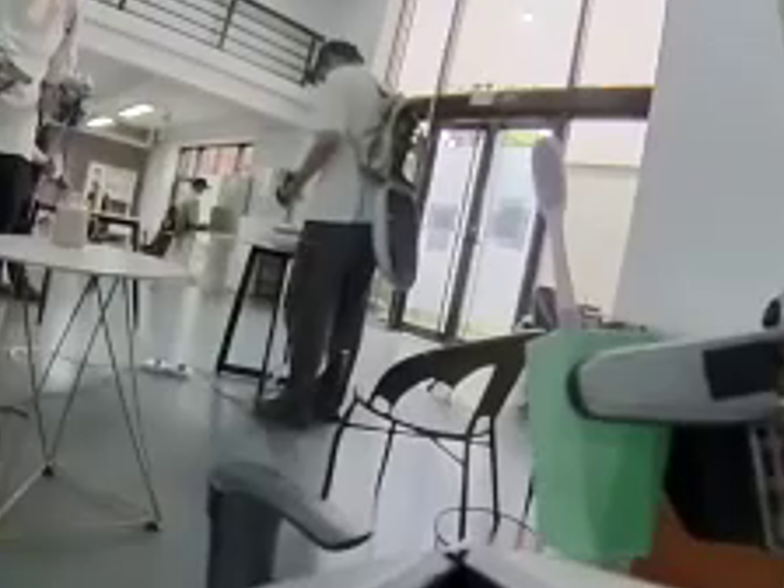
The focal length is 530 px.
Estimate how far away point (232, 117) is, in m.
6.026
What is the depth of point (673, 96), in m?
3.644
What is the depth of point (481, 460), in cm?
218.1
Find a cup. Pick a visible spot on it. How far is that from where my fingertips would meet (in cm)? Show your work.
Where the fingertips would meet: at (475, 545), depth ≈ 11.0 cm
Cup: at (593, 446), depth ≈ 20.4 cm
Ahead = object depth − fingertip depth = 20.4 − 11.0 = 9.4 cm
Right of the fingertips ≈ 5.4 cm
Down from the fingertips ≈ 0.4 cm
Straight-line distance = √(ahead² + right² + down²) = √(9.4² + 5.4² + 0.4²) = 10.8 cm
